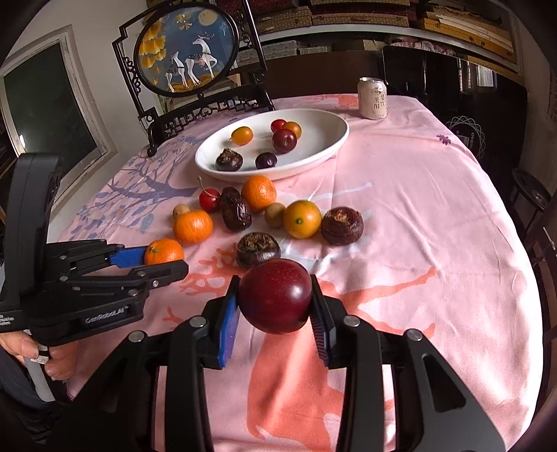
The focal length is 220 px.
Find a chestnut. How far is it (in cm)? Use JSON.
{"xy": [343, 223], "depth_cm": 18.3}
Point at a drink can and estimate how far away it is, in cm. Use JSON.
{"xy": [372, 90], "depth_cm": 33.8}
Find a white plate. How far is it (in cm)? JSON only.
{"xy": [326, 130], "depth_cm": 34.4}
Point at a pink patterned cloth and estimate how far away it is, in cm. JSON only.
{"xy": [439, 263], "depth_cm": 14.7}
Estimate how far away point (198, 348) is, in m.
0.065
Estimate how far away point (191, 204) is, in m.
0.287
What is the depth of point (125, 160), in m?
1.154
